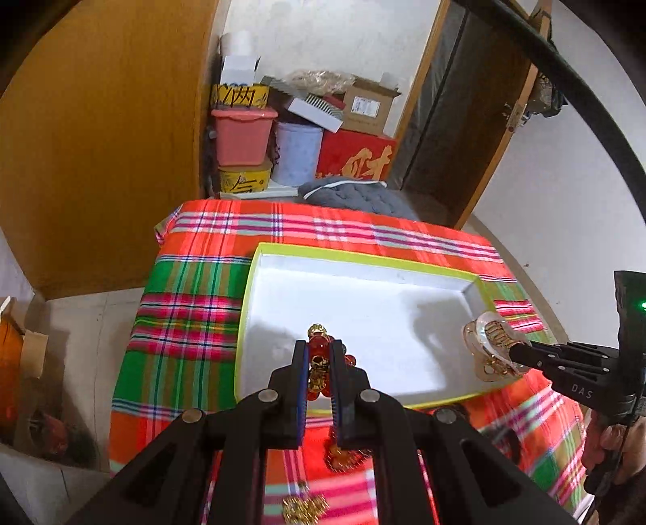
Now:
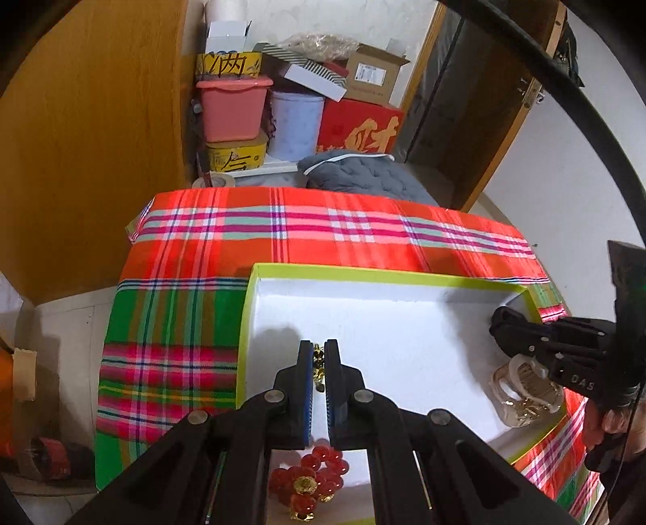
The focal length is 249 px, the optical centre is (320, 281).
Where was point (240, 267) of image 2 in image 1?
[248, 251]
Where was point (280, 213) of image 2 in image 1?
[278, 219]
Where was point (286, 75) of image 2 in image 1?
[289, 108]
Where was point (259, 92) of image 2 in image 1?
[266, 123]
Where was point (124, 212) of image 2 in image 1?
[144, 220]
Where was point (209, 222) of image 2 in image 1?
[227, 222]
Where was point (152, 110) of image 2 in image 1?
[176, 134]
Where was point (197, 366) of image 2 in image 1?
[214, 307]
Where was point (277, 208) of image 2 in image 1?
[277, 216]
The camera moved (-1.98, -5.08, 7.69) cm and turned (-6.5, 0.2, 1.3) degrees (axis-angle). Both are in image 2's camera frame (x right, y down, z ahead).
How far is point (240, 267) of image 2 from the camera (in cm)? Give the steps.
In image 1: (248, 251)
Lens distortion: small
Without the rotation = (248, 251) rotated by (6.5, -0.2, -1.3) degrees = (245, 223)
Parallax in y = 223 - 267 = -44 px
Pixels from centre = 223 - 281 = -58 px
Depth = (focal length * move down - pixels from centre * move ahead) / parallax = (249 * (-5.08) - (-58) * 7.69) / (-44) = (-1264.92 - (-446.02)) / (-44) = -818.9 / (-44) = 18.6 cm
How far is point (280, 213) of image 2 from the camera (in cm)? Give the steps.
In image 1: (278, 219)
Lens distortion: small
Without the rotation = (278, 219) rotated by (6.5, -0.2, -1.3) degrees = (274, 189)
Parallax in y = 189 - 213 = -24 px
Pixels from centre = 189 - 281 = -92 px
Depth = (focal length * move down - pixels from centre * move ahead) / parallax = (249 * (-5.08) - (-92) * 7.69) / (-24) = (-1264.92 - (-707.48)) / (-24) = -557.44 / (-24) = 23.2 cm
